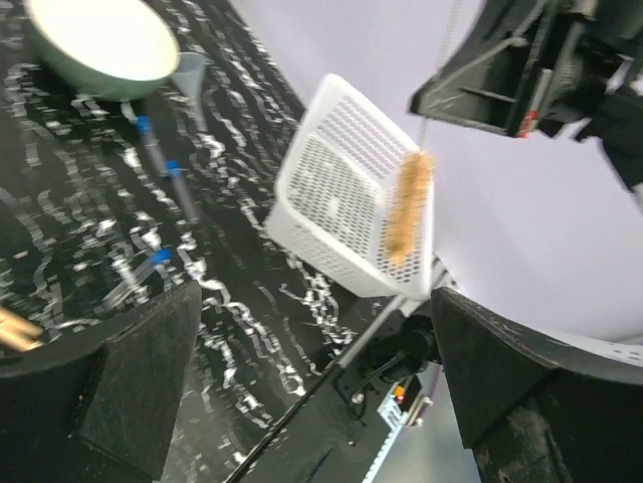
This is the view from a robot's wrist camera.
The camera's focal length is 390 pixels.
What's the depth of pixel (267, 199) in this frame, in centimetres? Number only. 58.7
How far is pixel (47, 368) from me, looking through this camera, in centimetres? Number only. 6.9
What is the distance between the camera and pixel (286, 133), in centimetres? Number only. 69.0
Ranking pixel (186, 455) and pixel (366, 154) by distance from the camera, which comes out farther? pixel (366, 154)
